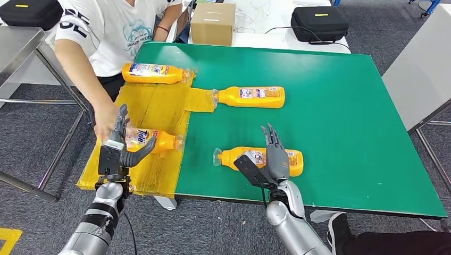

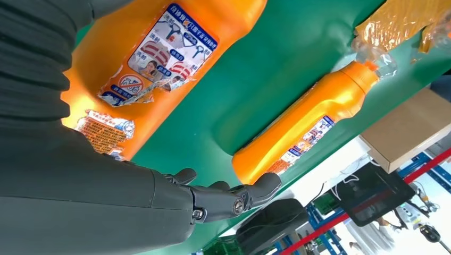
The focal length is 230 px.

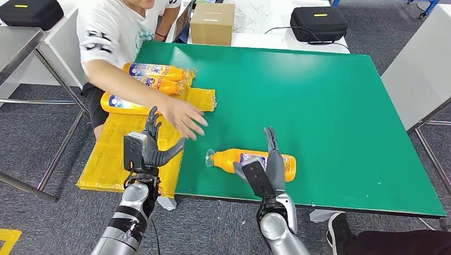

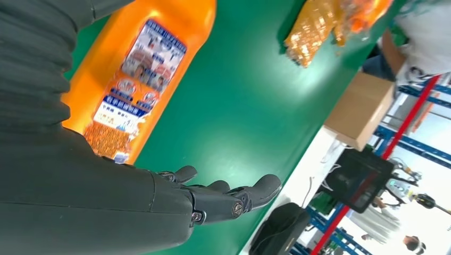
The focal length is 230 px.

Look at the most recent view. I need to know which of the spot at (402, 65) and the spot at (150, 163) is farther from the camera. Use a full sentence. For the spot at (402, 65) versus the spot at (150, 163), the deeper object is the spot at (402, 65).
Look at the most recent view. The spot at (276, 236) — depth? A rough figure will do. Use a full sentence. The z-distance from the camera to the spot at (276, 236) is 0.76 meters.
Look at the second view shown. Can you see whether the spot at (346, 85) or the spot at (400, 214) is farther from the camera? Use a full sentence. Of the spot at (346, 85) and the spot at (400, 214), the more distant from the viewpoint is the spot at (400, 214).
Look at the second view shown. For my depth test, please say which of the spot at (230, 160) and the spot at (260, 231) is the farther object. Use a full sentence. Of the spot at (230, 160) and the spot at (260, 231), the one sitting further away is the spot at (260, 231).
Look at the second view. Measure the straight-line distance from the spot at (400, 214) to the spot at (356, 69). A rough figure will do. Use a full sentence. The spot at (356, 69) lies at a distance from the spot at (400, 214) of about 3.32 meters.
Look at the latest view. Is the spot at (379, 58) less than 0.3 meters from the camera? No
